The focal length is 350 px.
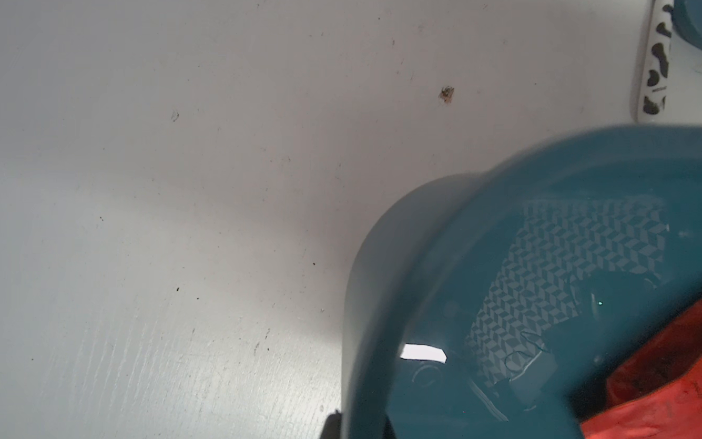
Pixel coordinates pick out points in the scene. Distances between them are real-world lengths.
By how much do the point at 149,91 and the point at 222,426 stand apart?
0.188 m

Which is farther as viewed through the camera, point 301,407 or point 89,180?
point 301,407

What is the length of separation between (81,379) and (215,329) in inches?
3.04

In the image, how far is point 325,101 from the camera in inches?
8.36

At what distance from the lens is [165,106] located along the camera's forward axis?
192mm

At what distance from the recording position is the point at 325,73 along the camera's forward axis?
8.33 inches

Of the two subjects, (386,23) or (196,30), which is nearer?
(196,30)

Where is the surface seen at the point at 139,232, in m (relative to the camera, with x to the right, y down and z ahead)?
(-0.121, 0.007, 0.191)

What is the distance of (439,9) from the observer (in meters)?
0.226

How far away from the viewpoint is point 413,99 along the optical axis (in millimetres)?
225

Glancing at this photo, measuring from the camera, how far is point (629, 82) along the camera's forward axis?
0.258 meters

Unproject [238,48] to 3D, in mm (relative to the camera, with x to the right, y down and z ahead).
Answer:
(-66, -94, 199)

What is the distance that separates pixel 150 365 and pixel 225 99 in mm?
151

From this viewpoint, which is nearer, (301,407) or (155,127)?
(155,127)

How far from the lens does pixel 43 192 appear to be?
0.588ft

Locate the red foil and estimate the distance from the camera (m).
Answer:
(690, 387), 0.167 m

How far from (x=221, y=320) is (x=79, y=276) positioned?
8.2 cm

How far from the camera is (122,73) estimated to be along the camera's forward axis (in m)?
0.186

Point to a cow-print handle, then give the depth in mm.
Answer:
(659, 47), 256 mm
